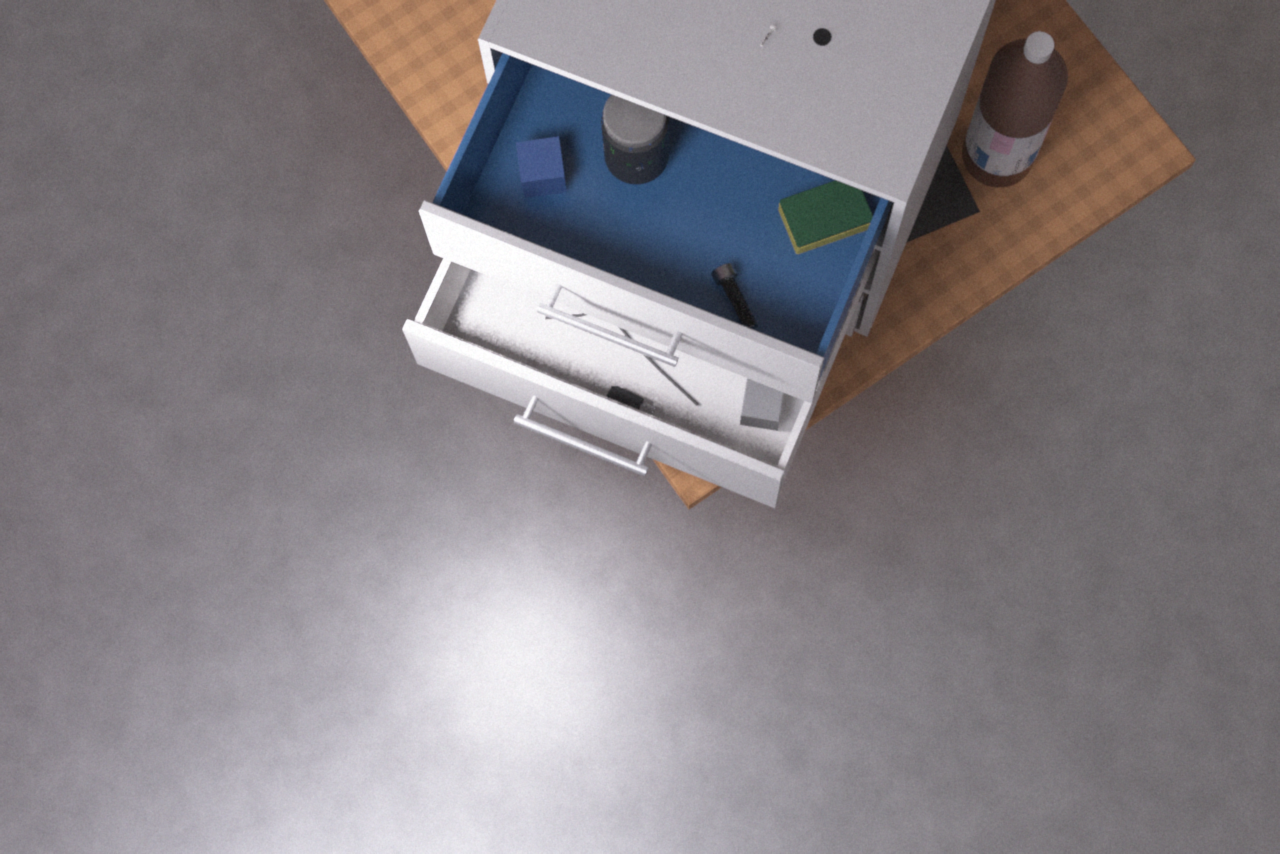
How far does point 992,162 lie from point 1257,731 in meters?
1.093

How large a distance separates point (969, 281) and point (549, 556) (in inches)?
36.40

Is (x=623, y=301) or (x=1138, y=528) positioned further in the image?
(x=1138, y=528)

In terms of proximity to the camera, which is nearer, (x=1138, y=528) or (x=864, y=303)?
(x=864, y=303)

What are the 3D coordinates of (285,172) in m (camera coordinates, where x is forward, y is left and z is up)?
(3.357, 0.564, 0.405)

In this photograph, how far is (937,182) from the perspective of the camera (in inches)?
100.98

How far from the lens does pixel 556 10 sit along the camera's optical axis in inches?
84.39

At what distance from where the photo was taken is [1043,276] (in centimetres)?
329.0

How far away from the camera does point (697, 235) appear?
2230 millimetres

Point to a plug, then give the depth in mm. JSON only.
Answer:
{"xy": [630, 399], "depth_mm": 2325}

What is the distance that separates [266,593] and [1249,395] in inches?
60.20

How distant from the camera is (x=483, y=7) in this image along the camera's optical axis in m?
2.636

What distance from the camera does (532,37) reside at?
7.009ft

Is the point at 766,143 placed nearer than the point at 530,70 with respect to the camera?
Yes

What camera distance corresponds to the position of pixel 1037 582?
3.167m

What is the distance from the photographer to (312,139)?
11.058 feet

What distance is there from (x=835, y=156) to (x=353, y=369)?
4.425 ft

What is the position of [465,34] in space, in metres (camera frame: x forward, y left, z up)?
(2.627, 0.217, 0.489)

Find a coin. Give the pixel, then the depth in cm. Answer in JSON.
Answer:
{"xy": [822, 36], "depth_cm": 212.9}
